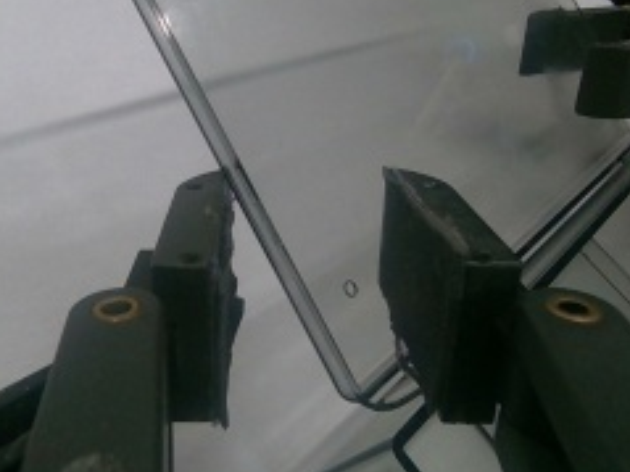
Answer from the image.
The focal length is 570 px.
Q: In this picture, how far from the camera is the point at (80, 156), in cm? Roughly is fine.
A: Maybe 15 centimeters.
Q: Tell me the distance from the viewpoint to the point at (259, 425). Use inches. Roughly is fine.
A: The depth is 5 inches.
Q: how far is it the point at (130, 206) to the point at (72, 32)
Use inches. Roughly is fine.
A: Close to 3 inches.
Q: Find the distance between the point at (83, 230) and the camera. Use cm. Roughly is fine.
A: Maybe 14 centimeters.
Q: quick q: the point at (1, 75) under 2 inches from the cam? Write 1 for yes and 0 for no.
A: 0
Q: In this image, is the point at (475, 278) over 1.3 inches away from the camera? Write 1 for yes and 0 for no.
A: 1
